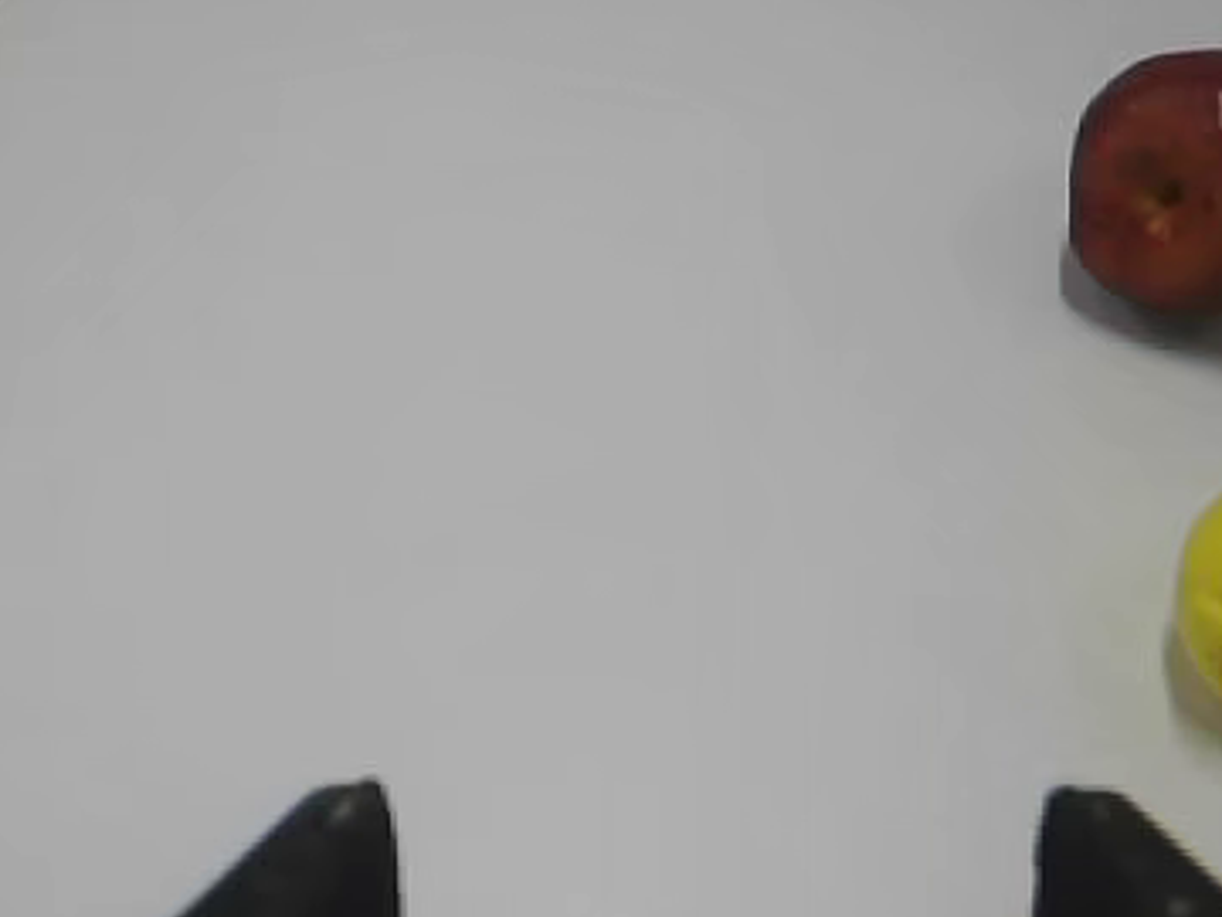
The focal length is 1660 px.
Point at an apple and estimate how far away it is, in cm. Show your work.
Location: (1203, 174)
Edge pixels: (1206, 52), (1206, 317)
Apparent span = 317 - 52 = 265 px
Actual span: about 6.7 cm
Depth = focal length * actual span / apparent span = 1660 * 6.7 / 265 = 42.0 cm
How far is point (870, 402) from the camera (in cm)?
43.5
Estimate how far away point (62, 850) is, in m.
0.358
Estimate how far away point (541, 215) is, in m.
0.480
